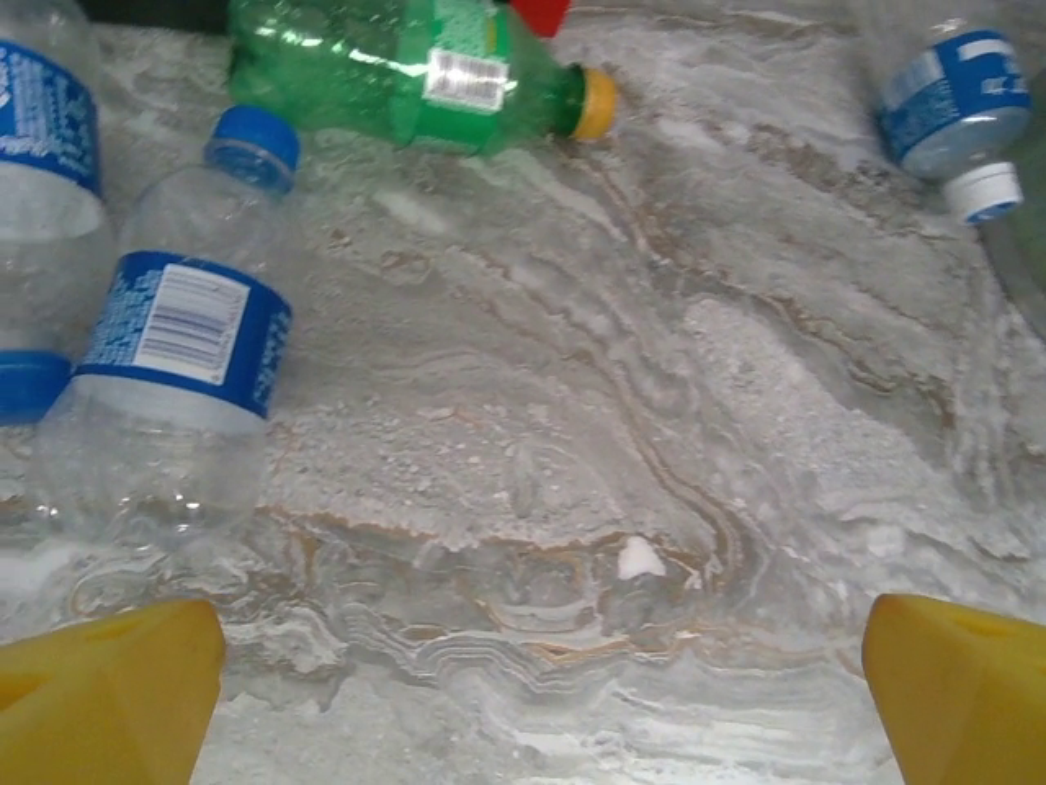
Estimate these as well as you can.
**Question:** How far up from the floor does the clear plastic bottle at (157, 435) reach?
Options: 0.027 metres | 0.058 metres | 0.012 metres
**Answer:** 0.058 metres

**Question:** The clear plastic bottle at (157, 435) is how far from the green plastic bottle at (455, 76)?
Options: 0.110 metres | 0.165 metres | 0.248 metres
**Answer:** 0.165 metres

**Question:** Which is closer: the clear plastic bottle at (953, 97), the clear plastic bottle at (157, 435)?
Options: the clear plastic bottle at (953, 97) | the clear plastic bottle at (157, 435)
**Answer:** the clear plastic bottle at (157, 435)

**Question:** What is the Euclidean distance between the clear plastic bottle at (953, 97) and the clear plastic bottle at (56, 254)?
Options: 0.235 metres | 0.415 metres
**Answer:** 0.415 metres

